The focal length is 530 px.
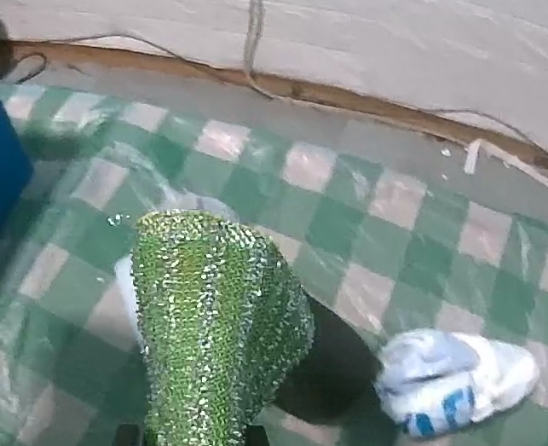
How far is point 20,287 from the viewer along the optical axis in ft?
0.886

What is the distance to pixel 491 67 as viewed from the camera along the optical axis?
0.776m

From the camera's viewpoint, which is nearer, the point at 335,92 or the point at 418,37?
the point at 418,37

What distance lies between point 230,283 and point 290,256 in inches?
7.98

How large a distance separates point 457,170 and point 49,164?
699mm

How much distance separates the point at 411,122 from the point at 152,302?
0.863 metres

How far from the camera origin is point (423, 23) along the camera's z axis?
0.762 m

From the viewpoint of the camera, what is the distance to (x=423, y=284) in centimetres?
30.3

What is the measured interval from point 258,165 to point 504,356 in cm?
18.7

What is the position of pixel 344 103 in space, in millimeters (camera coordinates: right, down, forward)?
(130, -215, 926)

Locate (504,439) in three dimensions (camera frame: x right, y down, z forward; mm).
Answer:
(133, 113, 257)

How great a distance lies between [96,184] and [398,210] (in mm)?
187

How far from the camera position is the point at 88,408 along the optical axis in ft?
0.804

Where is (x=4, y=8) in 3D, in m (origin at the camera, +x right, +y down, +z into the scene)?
(-0.546, -0.486, 0.958)

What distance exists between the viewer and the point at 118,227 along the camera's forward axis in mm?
304

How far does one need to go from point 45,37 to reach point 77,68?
11.4cm

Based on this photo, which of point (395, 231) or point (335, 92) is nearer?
point (395, 231)

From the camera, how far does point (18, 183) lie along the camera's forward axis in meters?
0.332

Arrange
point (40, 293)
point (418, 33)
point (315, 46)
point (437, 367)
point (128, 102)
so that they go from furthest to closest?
point (315, 46), point (418, 33), point (128, 102), point (40, 293), point (437, 367)

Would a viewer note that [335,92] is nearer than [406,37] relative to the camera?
No

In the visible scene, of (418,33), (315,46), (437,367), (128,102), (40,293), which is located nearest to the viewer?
(437,367)

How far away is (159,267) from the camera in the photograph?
0.358 ft

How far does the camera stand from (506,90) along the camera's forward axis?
0.796m
